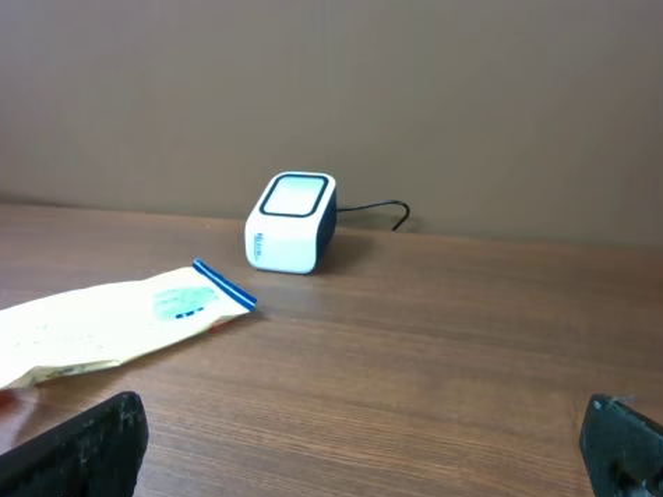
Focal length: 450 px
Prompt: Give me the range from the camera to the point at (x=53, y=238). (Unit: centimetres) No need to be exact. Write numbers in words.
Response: sixty-eight centimetres

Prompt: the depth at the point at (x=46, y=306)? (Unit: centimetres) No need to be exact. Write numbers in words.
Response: forty-one centimetres

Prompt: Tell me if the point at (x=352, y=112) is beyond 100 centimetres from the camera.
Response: nope

